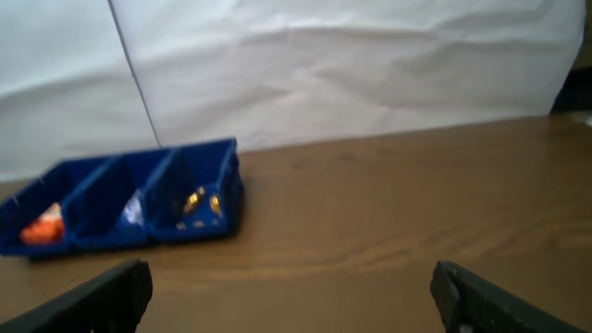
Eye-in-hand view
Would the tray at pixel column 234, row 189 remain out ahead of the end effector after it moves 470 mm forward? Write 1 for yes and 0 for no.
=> 0
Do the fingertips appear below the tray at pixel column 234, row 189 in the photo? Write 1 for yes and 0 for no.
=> 1.
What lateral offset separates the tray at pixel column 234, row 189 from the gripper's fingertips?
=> Left: 90 mm.
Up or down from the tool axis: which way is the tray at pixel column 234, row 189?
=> Down.
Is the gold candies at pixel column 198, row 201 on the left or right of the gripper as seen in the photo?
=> Left.
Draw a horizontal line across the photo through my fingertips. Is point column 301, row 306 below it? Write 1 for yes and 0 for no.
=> 1.
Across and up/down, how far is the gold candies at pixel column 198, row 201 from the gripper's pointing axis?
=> Left: 157 mm, down: 196 mm.
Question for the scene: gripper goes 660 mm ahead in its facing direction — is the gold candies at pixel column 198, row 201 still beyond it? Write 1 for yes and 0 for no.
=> 0
